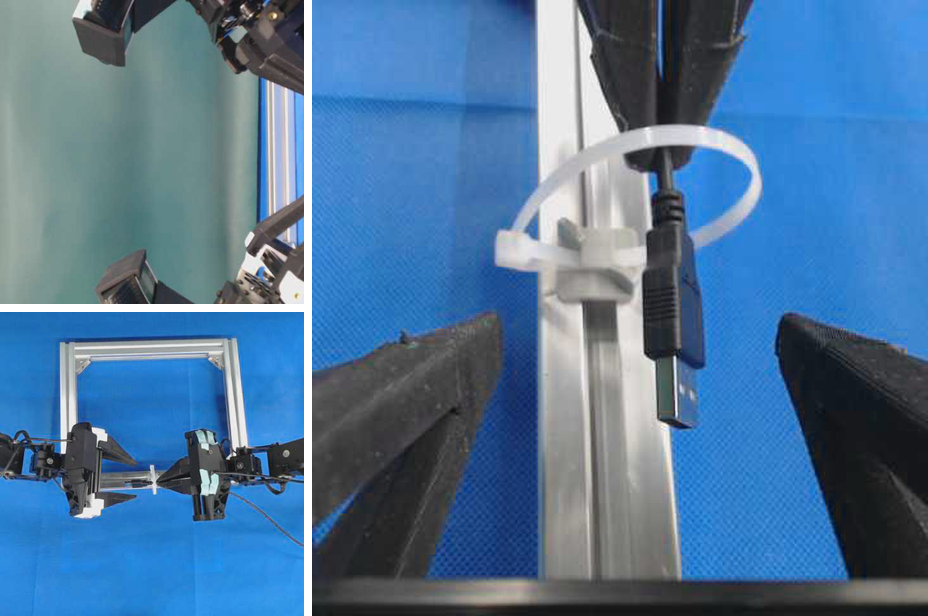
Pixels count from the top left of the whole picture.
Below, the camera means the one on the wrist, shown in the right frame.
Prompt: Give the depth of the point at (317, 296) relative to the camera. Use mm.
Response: 226 mm

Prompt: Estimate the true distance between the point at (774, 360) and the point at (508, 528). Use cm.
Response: 8.6 cm

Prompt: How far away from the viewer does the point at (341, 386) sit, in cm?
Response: 10.0 cm

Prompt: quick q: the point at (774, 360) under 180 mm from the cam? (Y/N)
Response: N

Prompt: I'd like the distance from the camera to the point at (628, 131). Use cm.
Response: 16.1 cm

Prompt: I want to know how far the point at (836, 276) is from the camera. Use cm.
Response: 24.6 cm

